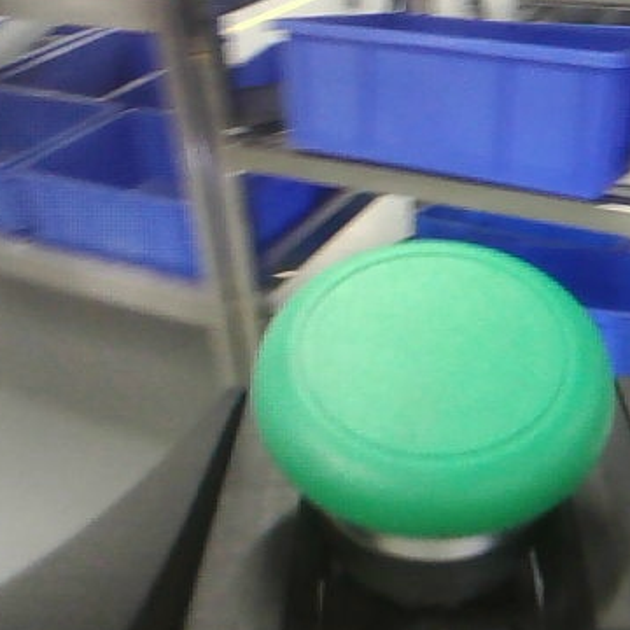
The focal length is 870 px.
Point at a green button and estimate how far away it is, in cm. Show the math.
Location: (436, 382)
Edge pixels: (254, 389), (611, 389)
Span in the image = 611 − 254 = 357 px
Real span ≈ 3.7 cm
Depth = focal length × real span / span in the image = 870 × 3.7 / 357 = 9.0 cm
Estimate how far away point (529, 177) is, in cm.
103.6
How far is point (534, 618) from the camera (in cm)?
9.5
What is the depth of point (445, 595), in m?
0.092
